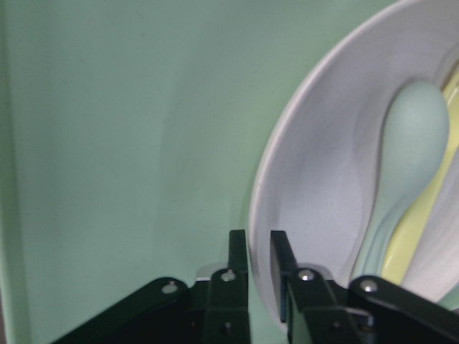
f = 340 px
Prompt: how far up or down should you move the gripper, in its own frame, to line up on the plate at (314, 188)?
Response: up by 2.6 cm

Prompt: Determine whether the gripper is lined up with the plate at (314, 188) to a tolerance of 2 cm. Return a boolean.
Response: false

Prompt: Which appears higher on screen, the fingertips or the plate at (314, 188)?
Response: the plate at (314, 188)

